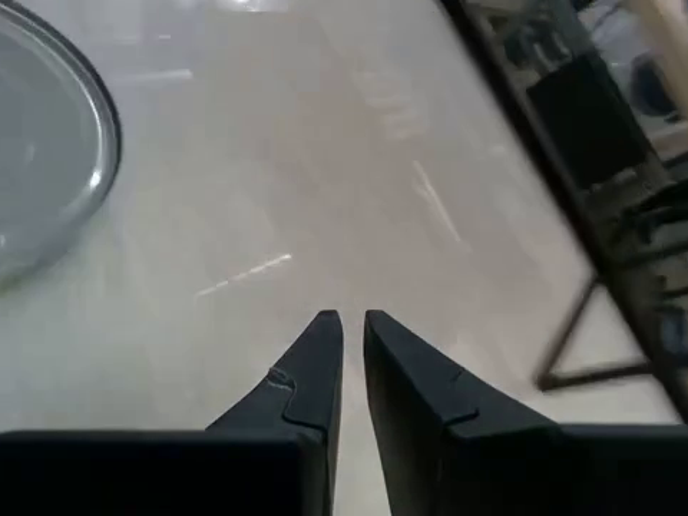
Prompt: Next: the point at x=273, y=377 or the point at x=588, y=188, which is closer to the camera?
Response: point at x=273, y=377

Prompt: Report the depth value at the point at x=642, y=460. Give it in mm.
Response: 36

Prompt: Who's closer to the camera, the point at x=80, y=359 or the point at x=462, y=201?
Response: point at x=80, y=359

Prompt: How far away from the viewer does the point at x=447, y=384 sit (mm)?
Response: 71

